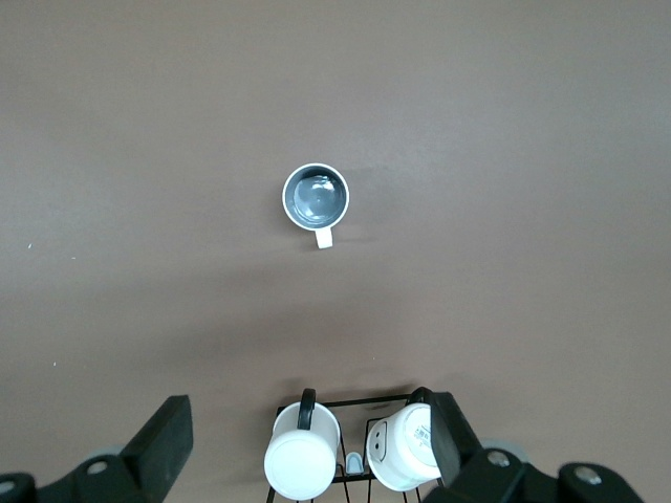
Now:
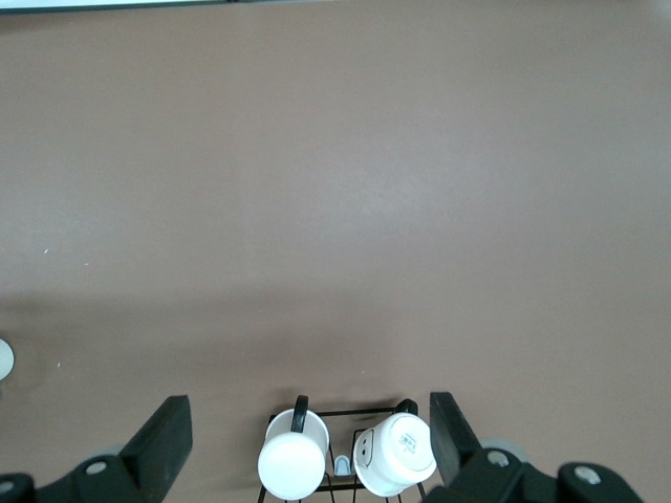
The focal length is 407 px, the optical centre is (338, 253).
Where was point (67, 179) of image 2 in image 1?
[44, 167]
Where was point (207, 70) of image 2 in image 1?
[184, 37]
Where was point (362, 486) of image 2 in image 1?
[377, 479]
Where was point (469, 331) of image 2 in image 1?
[487, 312]
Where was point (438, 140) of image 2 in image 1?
[447, 102]
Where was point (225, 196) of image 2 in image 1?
[215, 177]
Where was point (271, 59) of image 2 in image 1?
[255, 19]
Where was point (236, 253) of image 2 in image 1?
[230, 238]
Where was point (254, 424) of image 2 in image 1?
[260, 416]
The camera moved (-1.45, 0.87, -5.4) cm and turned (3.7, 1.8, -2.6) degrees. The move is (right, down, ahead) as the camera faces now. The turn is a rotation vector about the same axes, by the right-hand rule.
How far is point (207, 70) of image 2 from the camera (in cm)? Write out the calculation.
In image 1: (184, 37)
Lens distortion: small
With the camera's turn undone = (184, 37) rotated by (-3.7, -1.8, 2.6) degrees = (184, 60)
Shift in x = 184 - 207 = -23 px
Pixels from centre = 184 - 338 = -154 px
Depth = (focal length * move right - pixels from centre * move ahead) / shift = (407 * (-1.45) - (-154) * (-5.4)) / (-23) = (-590.15 - 831.6) / (-23) = -1421.75 / (-23) = 61.8 cm
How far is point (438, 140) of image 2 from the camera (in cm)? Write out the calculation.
In image 1: (447, 102)
Lens distortion: small
With the camera's turn undone = (447, 102) rotated by (-3.7, -1.8, 2.6) degrees = (437, 137)
Shift in y = 137 - 140 = -3 px, too small to triangulate
Estimated depth: about 63.7 cm
